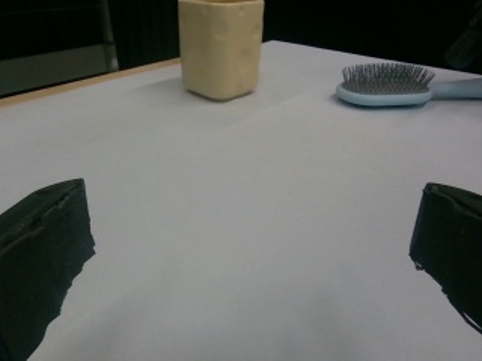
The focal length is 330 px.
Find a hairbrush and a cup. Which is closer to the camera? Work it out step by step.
Hairbrush: pixel (387, 84), depth ~ 41.1 cm
Cup: pixel (220, 23), depth ~ 36.0 cm
Depths: 36.0 < 41.1
Closer: cup
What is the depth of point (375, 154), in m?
0.306
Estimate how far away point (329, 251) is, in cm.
20.1
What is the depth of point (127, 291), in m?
0.176
